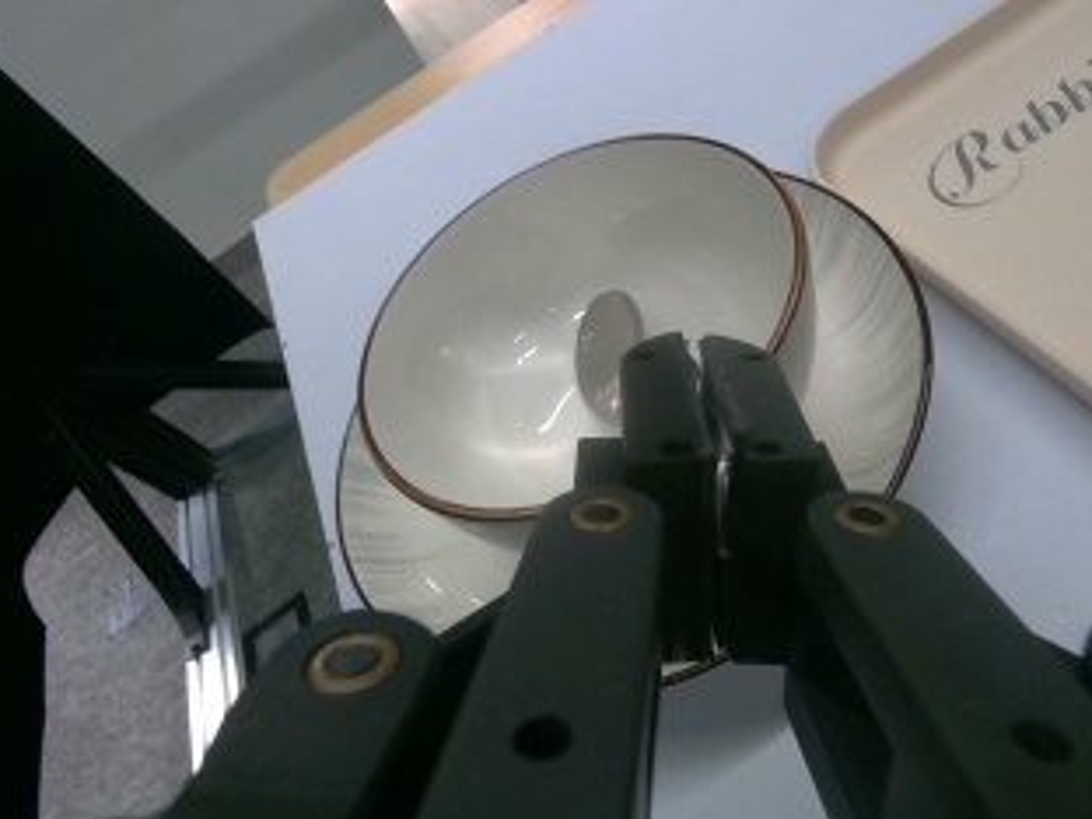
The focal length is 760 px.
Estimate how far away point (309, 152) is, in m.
0.50
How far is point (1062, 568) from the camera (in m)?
0.18
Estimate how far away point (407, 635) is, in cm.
6.4
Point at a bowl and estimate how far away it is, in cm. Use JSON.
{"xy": [638, 239], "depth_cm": 22.1}
